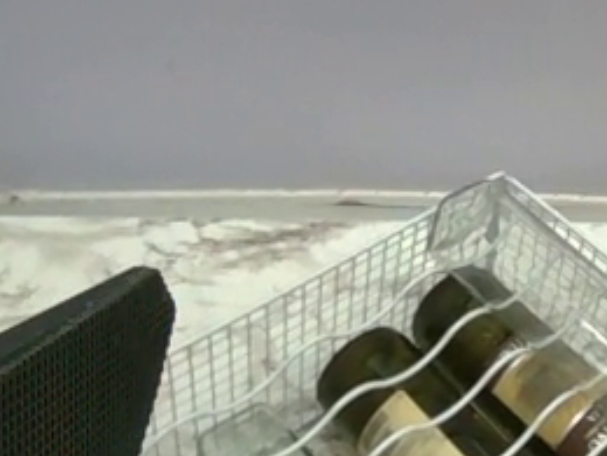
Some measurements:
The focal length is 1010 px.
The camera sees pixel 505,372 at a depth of 67.3 cm.
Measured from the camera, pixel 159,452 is 70.9 cm away.
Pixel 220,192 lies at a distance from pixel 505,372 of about 33.8 cm.
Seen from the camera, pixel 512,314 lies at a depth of 69.7 cm.
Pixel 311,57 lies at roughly 81.7 cm from the camera.
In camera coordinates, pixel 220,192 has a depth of 91.1 cm.
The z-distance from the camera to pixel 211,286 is 83.3 cm.
